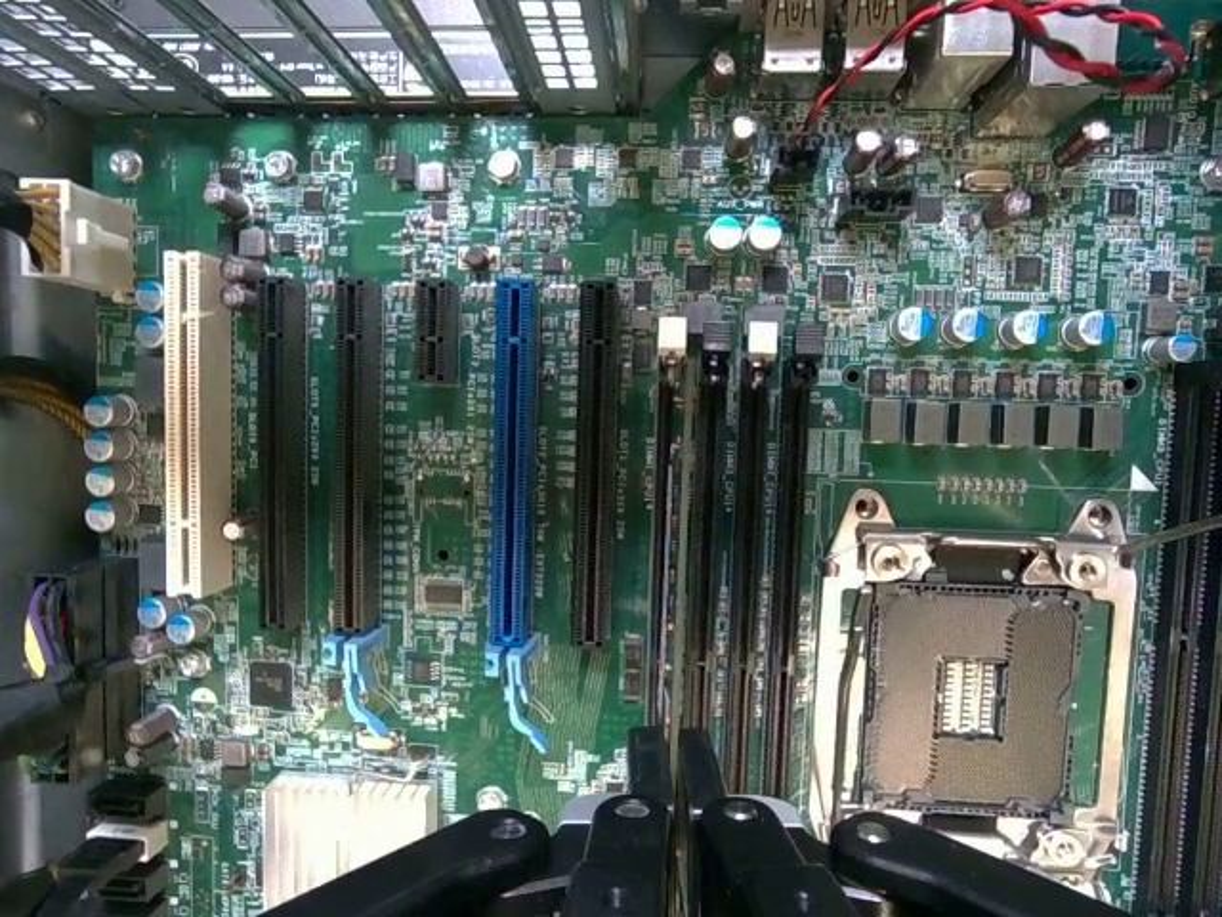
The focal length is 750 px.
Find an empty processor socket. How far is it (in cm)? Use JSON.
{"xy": [974, 688], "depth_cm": 18.8}
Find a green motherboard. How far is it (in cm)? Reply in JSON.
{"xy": [457, 440], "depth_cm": 19.6}
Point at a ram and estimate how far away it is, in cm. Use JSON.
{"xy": [671, 572], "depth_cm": 19.1}
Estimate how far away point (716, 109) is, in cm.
18.5
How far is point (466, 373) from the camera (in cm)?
19.5
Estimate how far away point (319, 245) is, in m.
0.19
